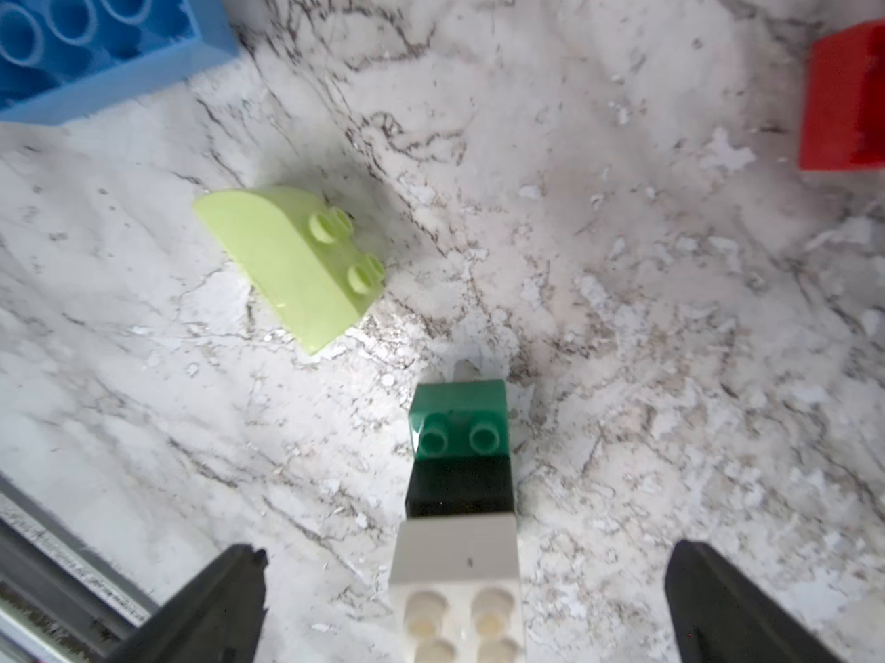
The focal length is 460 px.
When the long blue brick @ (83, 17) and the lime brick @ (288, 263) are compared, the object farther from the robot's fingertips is the long blue brick.
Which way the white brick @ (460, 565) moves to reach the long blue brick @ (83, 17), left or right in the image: left.
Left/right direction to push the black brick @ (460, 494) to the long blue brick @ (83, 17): left.
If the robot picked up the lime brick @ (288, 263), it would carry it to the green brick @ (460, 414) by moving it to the right in the frame.
